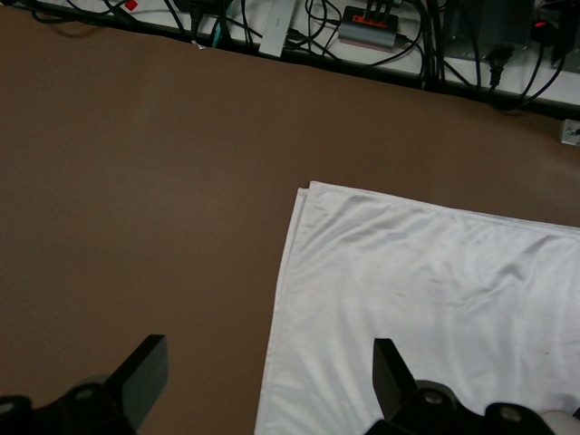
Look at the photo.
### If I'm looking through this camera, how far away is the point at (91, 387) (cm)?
10.8

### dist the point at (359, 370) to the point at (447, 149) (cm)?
38.6

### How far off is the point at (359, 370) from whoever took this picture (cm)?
56.2

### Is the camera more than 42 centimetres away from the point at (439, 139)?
yes

